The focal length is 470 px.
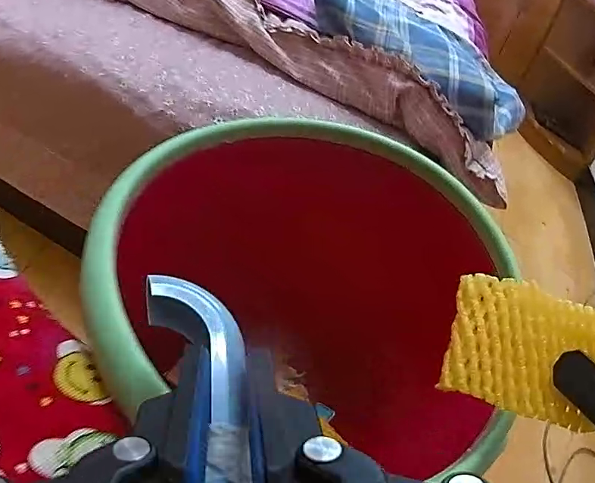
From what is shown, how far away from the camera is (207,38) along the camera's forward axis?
2.118 ft

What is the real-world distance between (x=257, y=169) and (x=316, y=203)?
0.05 metres

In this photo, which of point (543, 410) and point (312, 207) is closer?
point (543, 410)

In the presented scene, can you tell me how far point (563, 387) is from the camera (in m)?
0.17

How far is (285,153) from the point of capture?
0.30 metres

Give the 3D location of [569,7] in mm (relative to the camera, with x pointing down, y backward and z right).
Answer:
(-1159, -1855, 1430)

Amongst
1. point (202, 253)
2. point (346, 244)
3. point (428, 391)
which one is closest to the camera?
point (428, 391)

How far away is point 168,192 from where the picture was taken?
253 mm

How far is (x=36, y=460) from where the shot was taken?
13.4cm

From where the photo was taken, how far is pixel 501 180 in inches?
22.42

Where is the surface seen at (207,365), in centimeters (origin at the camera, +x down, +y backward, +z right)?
(3.0, -10.9, -2.1)

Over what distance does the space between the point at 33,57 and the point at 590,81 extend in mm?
2348

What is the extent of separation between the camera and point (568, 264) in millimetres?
1462

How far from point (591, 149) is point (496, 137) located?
1.76 metres

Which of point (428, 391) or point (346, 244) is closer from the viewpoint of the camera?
point (428, 391)

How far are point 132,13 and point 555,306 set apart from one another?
2.412 ft

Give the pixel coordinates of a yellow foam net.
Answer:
(519,353)

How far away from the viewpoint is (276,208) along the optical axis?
32.6 cm

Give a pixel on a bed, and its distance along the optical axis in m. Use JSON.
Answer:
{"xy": [57, 58], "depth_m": 0.555}
